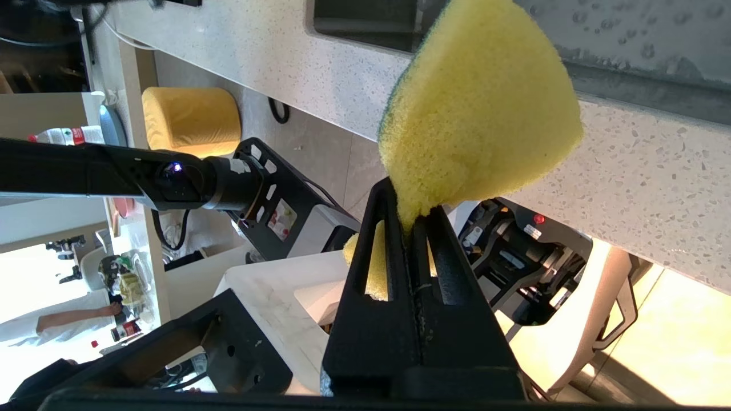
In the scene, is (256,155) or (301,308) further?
(256,155)

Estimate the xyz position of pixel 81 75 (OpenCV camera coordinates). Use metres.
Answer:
(-0.959, -0.440, 1.229)

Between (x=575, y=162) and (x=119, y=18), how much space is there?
1.130 metres

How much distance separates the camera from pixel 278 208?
604mm

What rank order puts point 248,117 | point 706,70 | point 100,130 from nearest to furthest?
1. point 706,70
2. point 100,130
3. point 248,117

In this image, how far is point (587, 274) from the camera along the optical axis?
2.866 feet

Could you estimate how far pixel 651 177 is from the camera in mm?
255

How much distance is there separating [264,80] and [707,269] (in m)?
0.546

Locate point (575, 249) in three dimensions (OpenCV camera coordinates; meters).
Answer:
(0.504, 0.103, 0.881)

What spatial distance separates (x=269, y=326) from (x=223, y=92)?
236.5 centimetres

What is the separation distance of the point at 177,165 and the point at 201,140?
186.2 centimetres

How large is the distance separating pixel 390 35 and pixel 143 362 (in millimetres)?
502

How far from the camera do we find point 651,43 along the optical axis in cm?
40.7

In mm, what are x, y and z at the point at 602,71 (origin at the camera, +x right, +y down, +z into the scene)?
(262, -150, 406)

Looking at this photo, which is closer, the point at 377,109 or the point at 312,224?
the point at 377,109

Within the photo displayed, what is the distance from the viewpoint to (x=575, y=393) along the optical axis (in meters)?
1.161

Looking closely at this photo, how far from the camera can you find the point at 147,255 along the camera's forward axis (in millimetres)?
1361

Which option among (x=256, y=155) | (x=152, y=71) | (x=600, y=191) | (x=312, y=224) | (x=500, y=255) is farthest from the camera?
(x=152, y=71)

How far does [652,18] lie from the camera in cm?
40.6

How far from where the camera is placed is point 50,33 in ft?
3.695

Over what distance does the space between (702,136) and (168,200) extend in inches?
21.37

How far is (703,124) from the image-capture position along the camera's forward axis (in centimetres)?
23.1

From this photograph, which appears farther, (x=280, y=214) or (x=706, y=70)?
(x=280, y=214)
